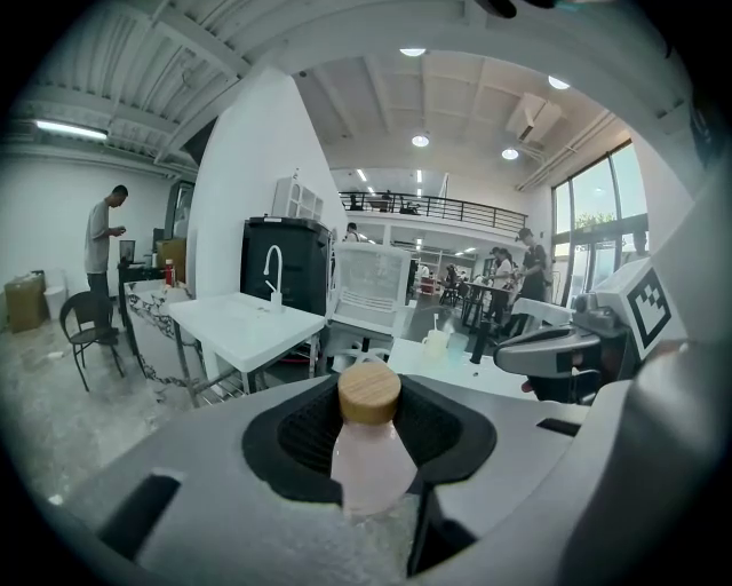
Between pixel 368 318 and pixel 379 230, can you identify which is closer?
pixel 368 318

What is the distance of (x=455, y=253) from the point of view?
216.21 inches

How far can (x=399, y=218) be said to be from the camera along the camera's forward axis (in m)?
5.643

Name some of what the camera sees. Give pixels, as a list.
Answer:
- small pink bottle [370,452]

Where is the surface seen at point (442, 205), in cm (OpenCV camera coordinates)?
(254.2, -276.5, 530.2)

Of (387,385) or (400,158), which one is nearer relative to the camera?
(387,385)

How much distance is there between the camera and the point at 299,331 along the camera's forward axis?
27.95 inches

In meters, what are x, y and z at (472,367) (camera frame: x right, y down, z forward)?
(0.430, 0.327, 0.606)

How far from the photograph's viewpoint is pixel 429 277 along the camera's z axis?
573.0 centimetres

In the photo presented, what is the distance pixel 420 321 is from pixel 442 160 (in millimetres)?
5111

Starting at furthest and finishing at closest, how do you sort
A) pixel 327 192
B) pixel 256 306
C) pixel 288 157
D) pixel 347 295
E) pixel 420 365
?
pixel 327 192 > pixel 288 157 > pixel 347 295 > pixel 256 306 > pixel 420 365

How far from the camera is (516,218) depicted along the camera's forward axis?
4.461 metres

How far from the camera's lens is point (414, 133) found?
13.359ft

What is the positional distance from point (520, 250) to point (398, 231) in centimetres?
419.9

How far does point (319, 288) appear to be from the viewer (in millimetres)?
1326

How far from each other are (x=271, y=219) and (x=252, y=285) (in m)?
0.515

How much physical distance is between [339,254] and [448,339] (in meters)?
0.772

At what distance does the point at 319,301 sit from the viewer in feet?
4.389
